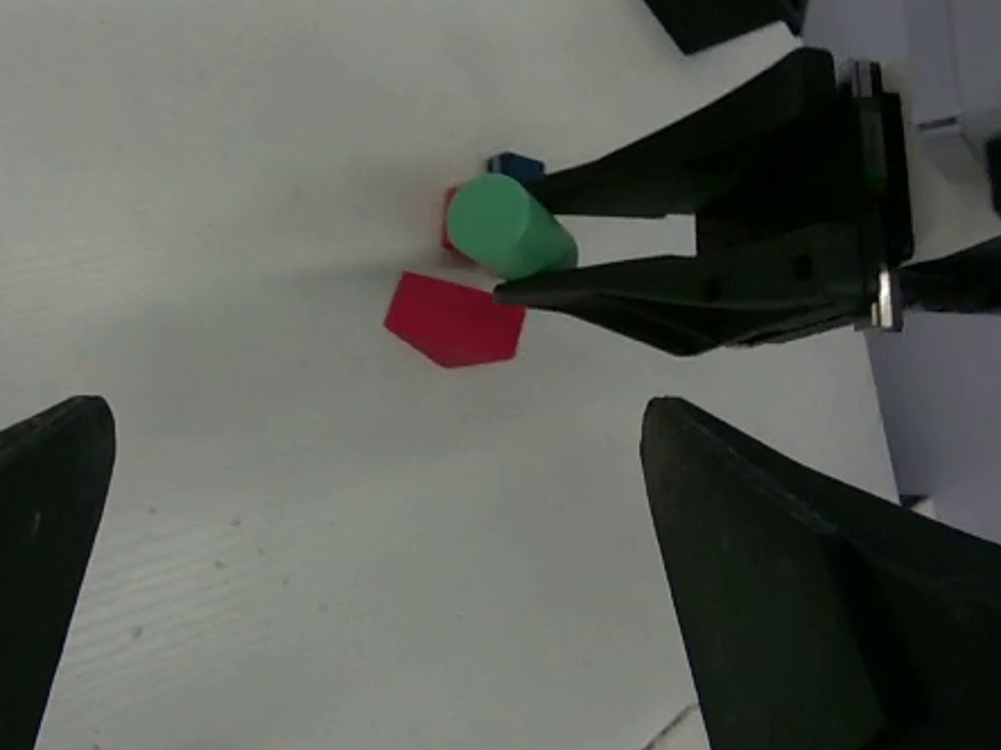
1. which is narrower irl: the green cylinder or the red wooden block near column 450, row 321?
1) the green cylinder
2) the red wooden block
1)
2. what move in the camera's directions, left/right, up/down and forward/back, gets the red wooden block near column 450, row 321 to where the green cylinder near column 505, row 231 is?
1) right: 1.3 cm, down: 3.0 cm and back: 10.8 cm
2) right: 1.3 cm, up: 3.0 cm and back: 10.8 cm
2)
